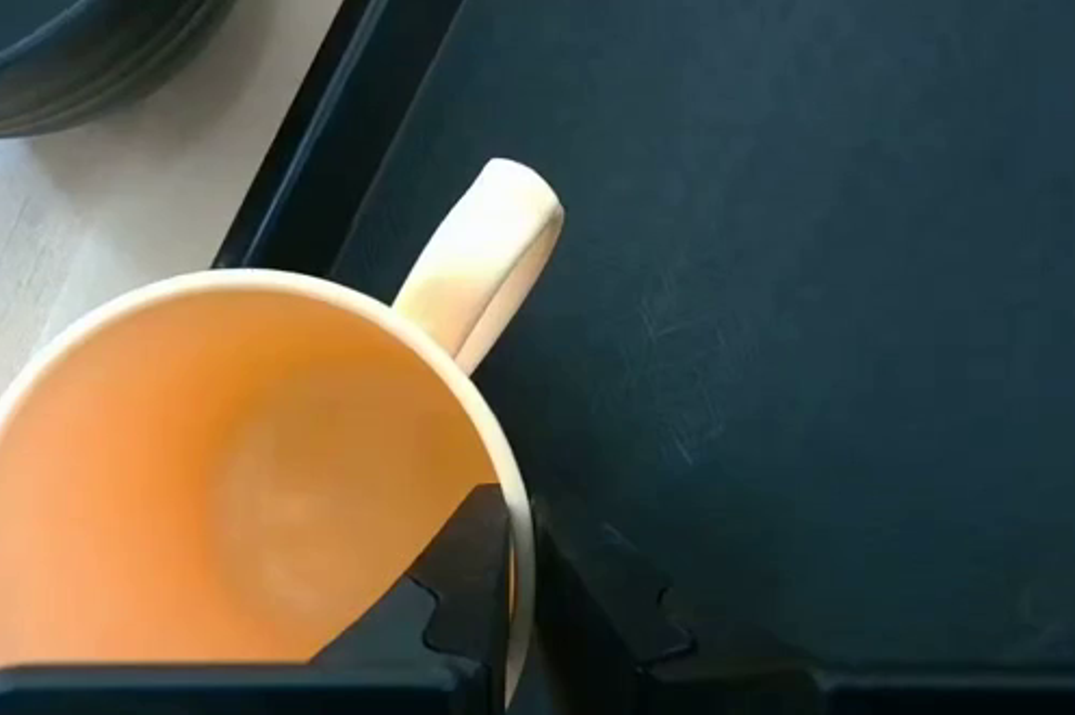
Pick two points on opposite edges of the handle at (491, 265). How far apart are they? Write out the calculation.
Real size: about 2.0 cm
Opposite edges: (438, 230), (527, 289)
Size in pixels = sqrt((527 - 438)^2 + (289 - 230)^2) = 107 px
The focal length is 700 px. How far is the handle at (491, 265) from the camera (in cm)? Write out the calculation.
Distance from the camera = focal length * real size / size in pixels = 700 * 2.0 / 107 = 13.1 cm
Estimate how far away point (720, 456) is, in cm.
19.1
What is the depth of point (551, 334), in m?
0.196
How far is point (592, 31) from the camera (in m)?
0.197
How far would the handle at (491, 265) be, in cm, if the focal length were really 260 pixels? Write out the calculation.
Distance from the camera = focal length * real size / size in pixels = 260 * 2.0 / 107 = 4.9 cm
